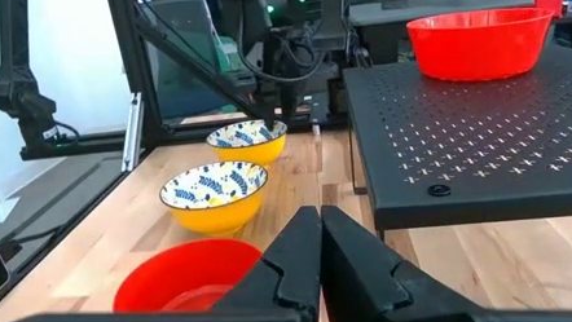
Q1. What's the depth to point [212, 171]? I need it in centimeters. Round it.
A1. 52 cm

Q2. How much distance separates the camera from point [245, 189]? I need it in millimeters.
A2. 512 mm

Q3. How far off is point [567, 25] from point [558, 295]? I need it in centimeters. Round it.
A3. 288 cm

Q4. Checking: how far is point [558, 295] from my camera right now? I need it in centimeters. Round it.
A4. 33 cm

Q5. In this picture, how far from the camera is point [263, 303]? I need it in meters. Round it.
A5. 0.06 m

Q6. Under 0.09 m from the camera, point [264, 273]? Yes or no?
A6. Yes

